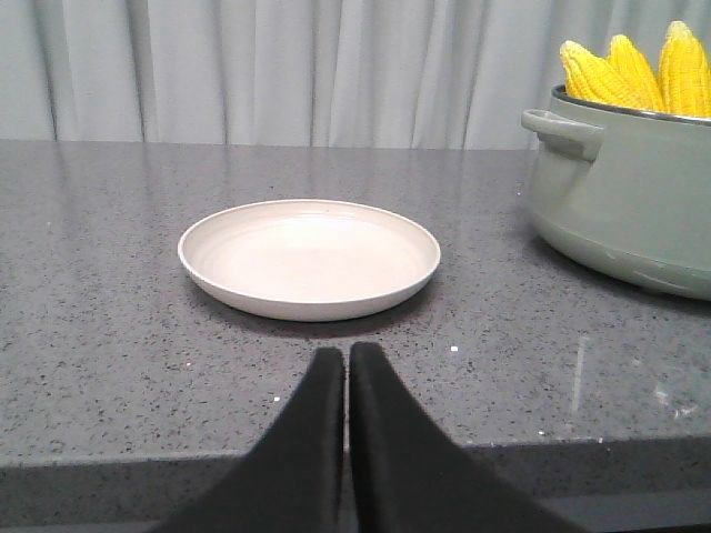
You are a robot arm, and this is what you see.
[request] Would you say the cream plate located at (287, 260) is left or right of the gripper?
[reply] To line up with the cream plate located at (287, 260), the gripper must shift left.
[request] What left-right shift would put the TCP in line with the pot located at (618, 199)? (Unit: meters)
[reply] With respect to the gripper tips, the lateral displacement of the pot located at (618, 199) is 0.202 meters to the right.
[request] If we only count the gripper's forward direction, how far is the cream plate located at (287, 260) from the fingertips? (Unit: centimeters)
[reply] Counting only the direction the gripper points, the cream plate located at (287, 260) is ahead of the jaw tips by 30.9 centimeters.
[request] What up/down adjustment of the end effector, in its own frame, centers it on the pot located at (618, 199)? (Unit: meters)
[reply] The up/down move of the end effector in its own frame that lines it up with the pot located at (618, 199) is 0.046 meters down.
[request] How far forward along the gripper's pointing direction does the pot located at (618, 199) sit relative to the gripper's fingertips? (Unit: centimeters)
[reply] Only counting the approach direction, the pot located at (618, 199) is forward of the fingertip plane by 28.0 centimeters.
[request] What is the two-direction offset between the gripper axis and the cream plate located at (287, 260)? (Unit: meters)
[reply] The alignment correction needed for the cream plate located at (287, 260) in the gripper's frame is 0.041 meters to the left and 0.105 meters down.
